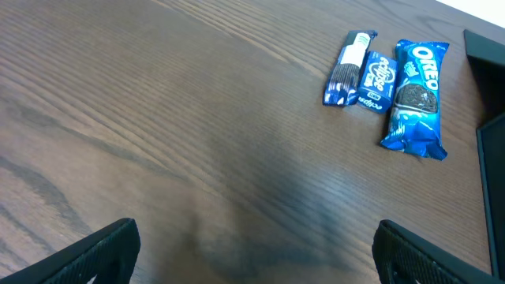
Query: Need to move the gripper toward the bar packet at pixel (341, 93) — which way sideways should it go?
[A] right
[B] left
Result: A
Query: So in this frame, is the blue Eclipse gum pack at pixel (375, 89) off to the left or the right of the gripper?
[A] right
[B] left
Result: A
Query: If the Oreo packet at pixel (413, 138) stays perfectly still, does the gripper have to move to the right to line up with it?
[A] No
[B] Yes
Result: B
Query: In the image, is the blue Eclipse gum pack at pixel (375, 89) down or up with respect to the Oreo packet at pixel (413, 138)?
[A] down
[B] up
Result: B
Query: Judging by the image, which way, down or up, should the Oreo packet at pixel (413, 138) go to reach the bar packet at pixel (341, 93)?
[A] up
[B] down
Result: A
